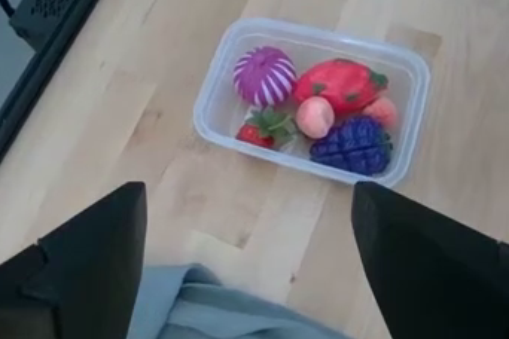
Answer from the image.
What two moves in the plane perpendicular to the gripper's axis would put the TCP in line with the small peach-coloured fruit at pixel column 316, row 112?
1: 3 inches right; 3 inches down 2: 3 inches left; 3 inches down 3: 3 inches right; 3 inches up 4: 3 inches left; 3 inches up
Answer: 1: 3 inches right; 3 inches down
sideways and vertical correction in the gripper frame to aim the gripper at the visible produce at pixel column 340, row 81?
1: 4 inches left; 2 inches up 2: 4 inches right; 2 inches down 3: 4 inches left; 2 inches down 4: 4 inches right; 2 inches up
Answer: 2: 4 inches right; 2 inches down
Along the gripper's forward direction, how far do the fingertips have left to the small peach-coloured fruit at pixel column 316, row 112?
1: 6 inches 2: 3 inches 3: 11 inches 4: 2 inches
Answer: 3: 11 inches
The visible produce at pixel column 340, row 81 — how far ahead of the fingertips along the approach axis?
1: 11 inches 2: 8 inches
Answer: 1: 11 inches
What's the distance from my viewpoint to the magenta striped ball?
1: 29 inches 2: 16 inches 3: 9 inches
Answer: 2: 16 inches
